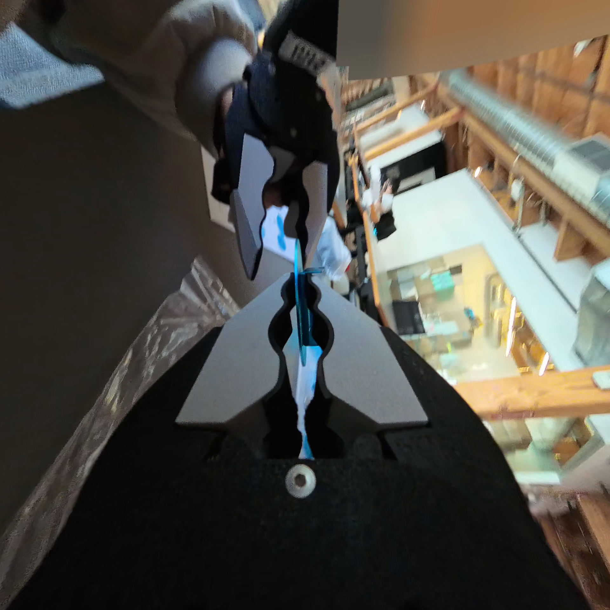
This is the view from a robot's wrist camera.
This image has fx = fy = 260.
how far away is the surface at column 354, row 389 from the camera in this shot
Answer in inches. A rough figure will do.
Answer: 3 inches
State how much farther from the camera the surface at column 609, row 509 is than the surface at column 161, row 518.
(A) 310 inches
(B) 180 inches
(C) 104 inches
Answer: (B) 180 inches
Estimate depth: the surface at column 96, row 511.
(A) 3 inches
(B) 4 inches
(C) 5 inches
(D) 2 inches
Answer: (D) 2 inches
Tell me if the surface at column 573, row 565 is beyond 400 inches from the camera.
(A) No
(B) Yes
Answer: (A) No
